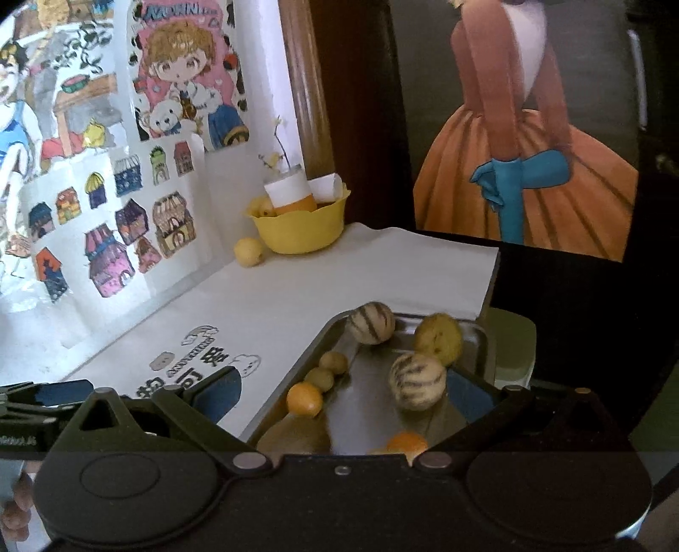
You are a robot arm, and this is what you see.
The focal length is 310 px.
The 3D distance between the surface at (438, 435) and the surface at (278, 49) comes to 29.9 inches.
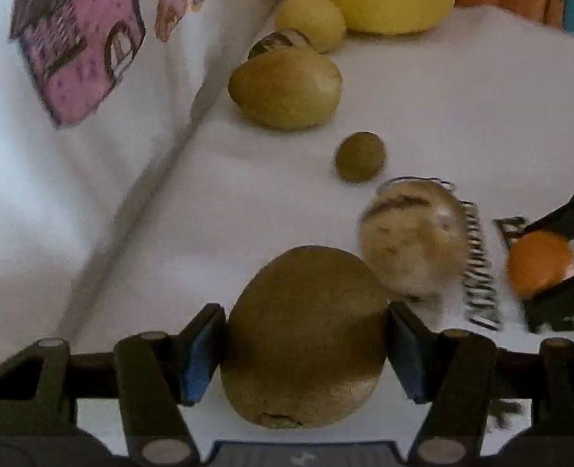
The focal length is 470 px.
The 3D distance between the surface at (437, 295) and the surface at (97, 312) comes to 5.8 inches.
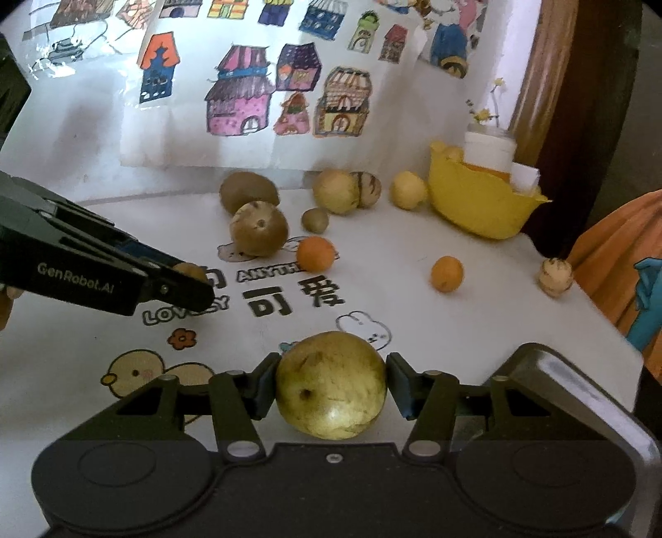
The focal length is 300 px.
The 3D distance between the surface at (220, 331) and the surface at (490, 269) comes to 12.6 inches.
